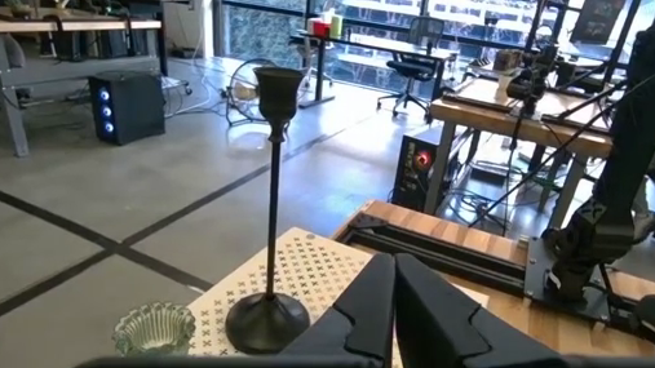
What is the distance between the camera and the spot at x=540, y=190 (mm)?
Roughly 2953 mm.
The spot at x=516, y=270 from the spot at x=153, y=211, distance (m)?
Somewhere around 2.223 m.
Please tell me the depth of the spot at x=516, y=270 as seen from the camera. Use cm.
It's roughly 70.9 cm from the lens.
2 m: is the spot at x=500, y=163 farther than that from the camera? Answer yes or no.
yes
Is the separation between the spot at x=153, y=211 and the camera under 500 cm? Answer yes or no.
yes
